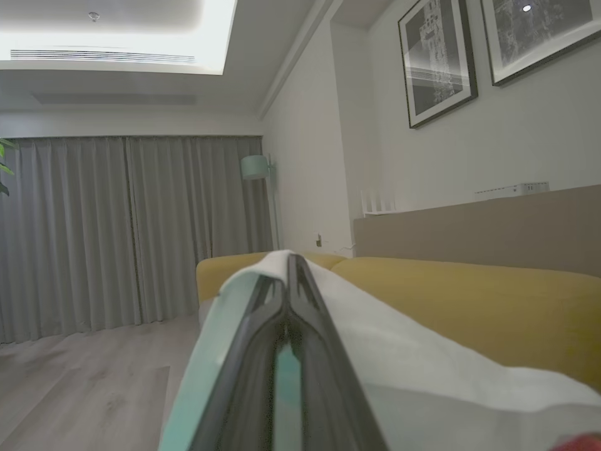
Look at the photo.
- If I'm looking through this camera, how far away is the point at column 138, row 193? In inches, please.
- 128 inches.
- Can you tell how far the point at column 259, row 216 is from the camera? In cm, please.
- 371 centimeters.
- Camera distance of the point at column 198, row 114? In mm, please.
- 3517 millimeters.
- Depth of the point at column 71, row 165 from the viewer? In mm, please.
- 3055 millimeters.
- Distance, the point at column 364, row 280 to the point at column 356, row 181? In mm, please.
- 849 millimeters.
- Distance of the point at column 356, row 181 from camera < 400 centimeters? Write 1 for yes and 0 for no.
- 1
